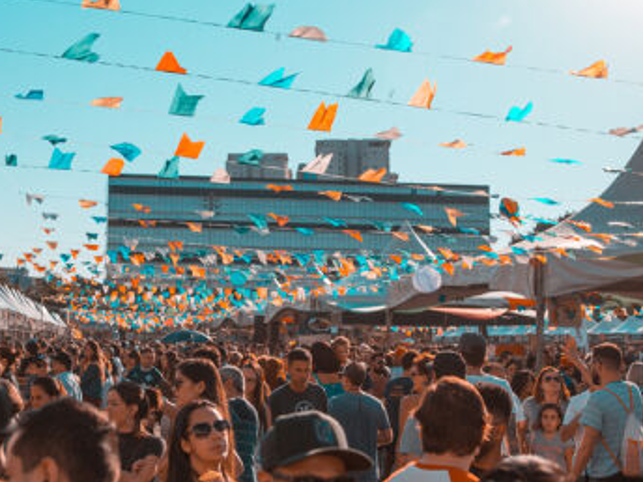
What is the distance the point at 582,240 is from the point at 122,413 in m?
7.39

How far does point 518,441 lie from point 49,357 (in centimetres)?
604

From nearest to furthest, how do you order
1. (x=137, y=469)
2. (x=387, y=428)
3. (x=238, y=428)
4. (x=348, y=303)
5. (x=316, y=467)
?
(x=316, y=467) → (x=137, y=469) → (x=238, y=428) → (x=387, y=428) → (x=348, y=303)

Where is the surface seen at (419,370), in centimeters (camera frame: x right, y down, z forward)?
(94, 129, 939)

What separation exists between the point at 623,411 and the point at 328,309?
14.2 m

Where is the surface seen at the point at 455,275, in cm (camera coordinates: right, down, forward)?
(213, 56, 1545)

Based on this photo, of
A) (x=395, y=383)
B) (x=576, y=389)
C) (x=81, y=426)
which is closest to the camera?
(x=81, y=426)

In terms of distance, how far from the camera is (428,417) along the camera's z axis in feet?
12.8

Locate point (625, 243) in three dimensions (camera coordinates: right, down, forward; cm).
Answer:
(321, 2, 1042)

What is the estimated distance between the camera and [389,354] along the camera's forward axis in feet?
54.0

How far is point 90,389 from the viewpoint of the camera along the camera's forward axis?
1018 cm

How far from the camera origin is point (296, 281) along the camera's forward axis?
2655 cm

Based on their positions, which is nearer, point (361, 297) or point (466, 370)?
point (466, 370)

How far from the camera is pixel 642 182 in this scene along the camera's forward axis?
13.3m

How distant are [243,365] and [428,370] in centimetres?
367

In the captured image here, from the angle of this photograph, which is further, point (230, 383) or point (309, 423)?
point (230, 383)

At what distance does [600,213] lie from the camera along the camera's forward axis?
498 inches

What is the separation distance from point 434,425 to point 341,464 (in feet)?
4.05

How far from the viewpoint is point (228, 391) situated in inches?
312

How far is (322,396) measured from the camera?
782 centimetres

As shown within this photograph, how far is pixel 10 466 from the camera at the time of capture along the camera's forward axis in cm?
217

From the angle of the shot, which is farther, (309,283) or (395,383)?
(309,283)

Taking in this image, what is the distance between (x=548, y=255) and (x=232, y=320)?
35082 millimetres
